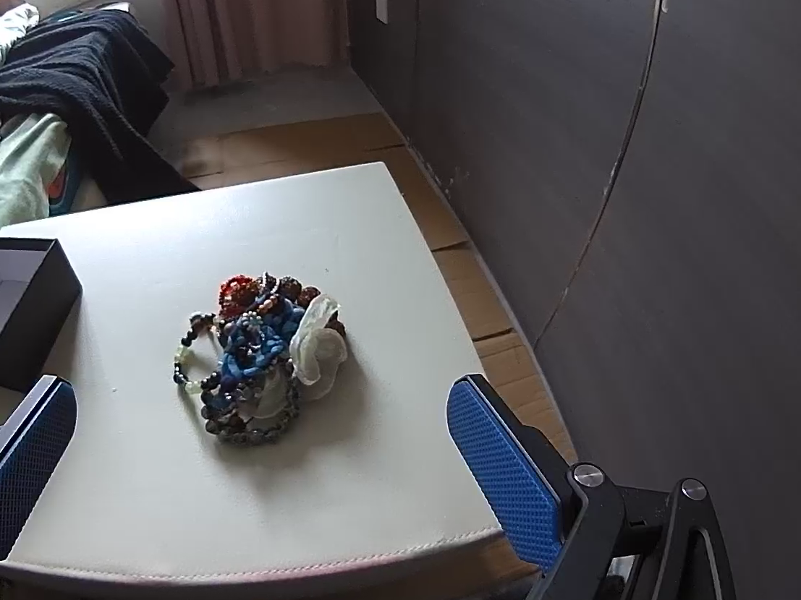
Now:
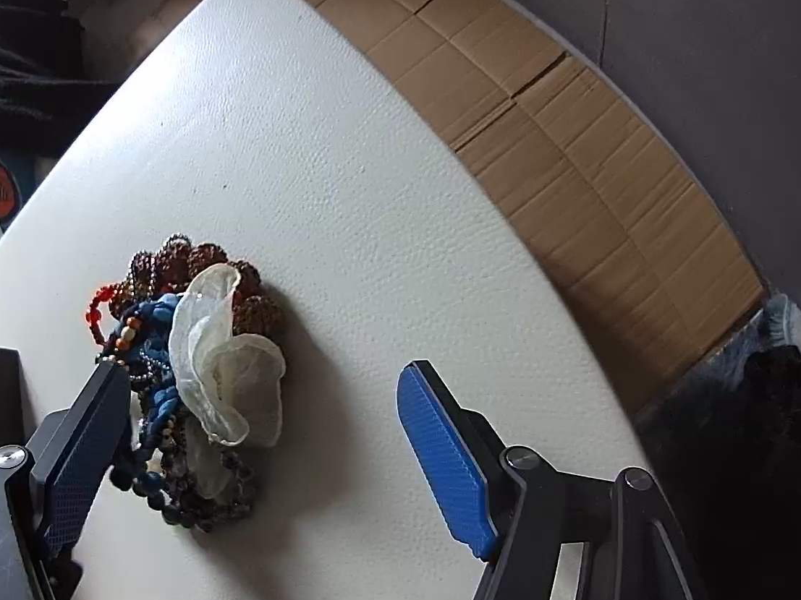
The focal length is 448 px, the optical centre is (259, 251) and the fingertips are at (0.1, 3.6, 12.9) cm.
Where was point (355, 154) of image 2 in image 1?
[412, 295]
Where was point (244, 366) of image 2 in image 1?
[325, 347]
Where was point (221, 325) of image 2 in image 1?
[321, 324]
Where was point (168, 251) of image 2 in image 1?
[286, 281]
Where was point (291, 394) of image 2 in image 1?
[332, 379]
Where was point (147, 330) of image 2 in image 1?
[272, 309]
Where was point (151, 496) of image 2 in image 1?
[211, 408]
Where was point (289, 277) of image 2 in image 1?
[350, 326]
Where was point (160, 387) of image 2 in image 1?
[270, 338]
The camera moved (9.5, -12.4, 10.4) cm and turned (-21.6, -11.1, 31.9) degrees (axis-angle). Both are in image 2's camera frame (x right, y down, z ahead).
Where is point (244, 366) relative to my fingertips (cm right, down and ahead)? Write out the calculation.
Same point in image 1: (325, 347)
Lens distortion: small
Without the rotation = (325, 347) rotated by (21.6, 11.1, -31.9) degrees = (411, 107)
Parallax in y = 107 - 366 = -259 px
Pixels from centre = 107 - 251 = -144 px
Depth = (focal length * move down - pixels from centre * move ahead) / parallax = (448 * (-12.4) - (-144) * 10.4) / (-259) = (-5555.2 - (-1497.6)) / (-259) = -4057.6 / (-259) = 15.7 cm
Right of the camera = (x - centre x) * depth / focal length = (244 - 259) * 15.7 / 448 = -0.5 cm
Down from the camera = (y - centre y) * depth / focal length = (366 - 251) * 15.7 / 448 = 4.0 cm
Offset = (right, down, depth) - fingertips = (-0.5, 4.0, 15.7) - (0.1, 3.6, 12.9) = (-0.6, 0.4, 2.8) cm
Would closing now pinch that exact spot? no
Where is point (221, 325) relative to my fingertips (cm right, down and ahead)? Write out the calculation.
Same point in image 1: (321, 324)
Lens distortion: small
Without the rotation = (321, 324) rotated by (21.6, 11.1, -31.9) degrees = (396, 87)
Parallax in y = 87 - 325 = -238 px
Pixels from centre = 87 - 251 = -164 px
Depth = (focal length * move down - pixels from centre * move ahead) / parallax = (448 * (-12.4) - (-164) * 10.4) / (-238) = (-5555.2 - (-1705.6)) / (-238) = -3849.6 / (-238) = 16.2 cm
Right of the camera = (x - centre x) * depth / focal length = (221 - 259) * 16.2 / 448 = -1.4 cm
Down from the camera = (y - centre y) * depth / focal length = (325 - 251) * 16.2 / 448 = 2.7 cm
Offset = (right, down, depth) - fingertips = (-1.4, 2.7, 16.2) - (0.1, 3.6, 12.9) = (-1.5, -0.9, 3.3) cm
Would closing now pinch that exact spot? no
